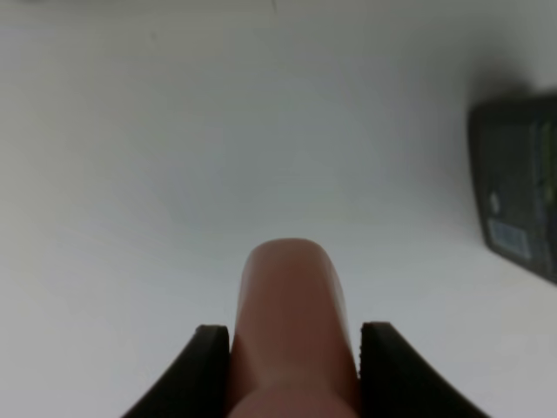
<question>How far back from the lens is the spot at (412, 293) (inches)? Reply in plain English.</question>
<answer>9.5 in, roughly.</answer>
<question>what depth is the spot at (171, 187) at
Use inches. Reply in plain English.</question>
<answer>Somewhere near 9.0 in.</answer>
<question>The spot at (246, 131) to the spot at (392, 314), how far (inches)? Reply in plain English.</question>
<answer>4.2 in or so.</answer>
<question>I'd like the distance from the camera to the spot at (392, 314). Use inches. Reply in plain English.</question>
<answer>Depth: 9.6 in.</answer>
<question>What's the camera depth reading for the spot at (486, 105) (inches)? Reply in plain English.</question>
<answer>Depth: 8.7 in.</answer>
<question>What depth does the camera see the spot at (246, 131) at (inches)? Reply in plain English.</question>
<answer>The depth is 8.8 in.</answer>
<question>In this picture, how far from the camera is the spot at (26, 152) (inches)? Reply in plain English.</question>
<answer>Close to 8.7 in.</answer>
